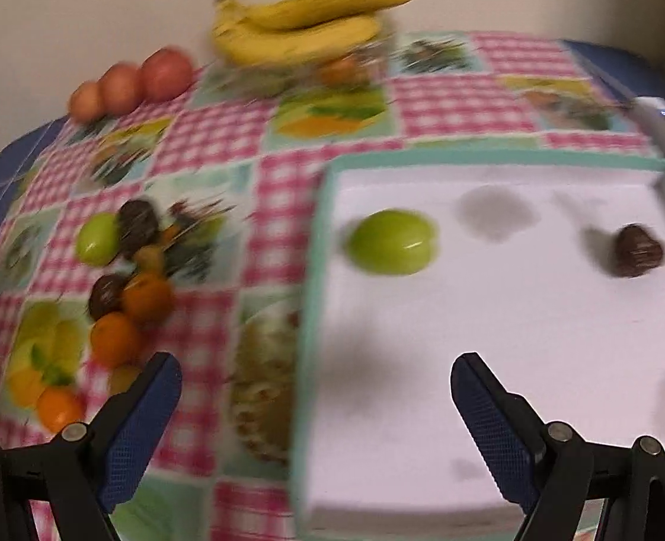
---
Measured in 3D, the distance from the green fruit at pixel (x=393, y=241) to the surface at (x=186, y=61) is 39 centimeters.
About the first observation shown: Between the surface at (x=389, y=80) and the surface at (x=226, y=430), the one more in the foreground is the surface at (x=226, y=430).
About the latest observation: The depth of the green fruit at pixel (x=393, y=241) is 19 centimeters.
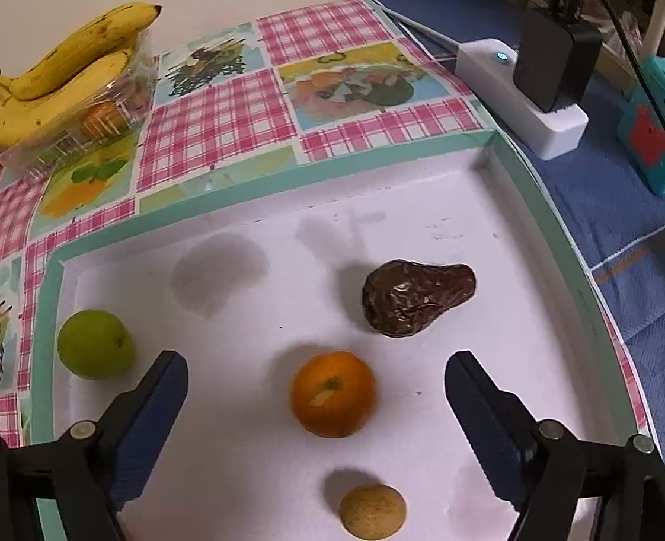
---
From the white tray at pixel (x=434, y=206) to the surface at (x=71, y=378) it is 24 centimeters.
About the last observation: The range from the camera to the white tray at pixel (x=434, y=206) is 20 centimeters.
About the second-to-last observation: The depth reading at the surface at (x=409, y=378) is 18 centimeters.
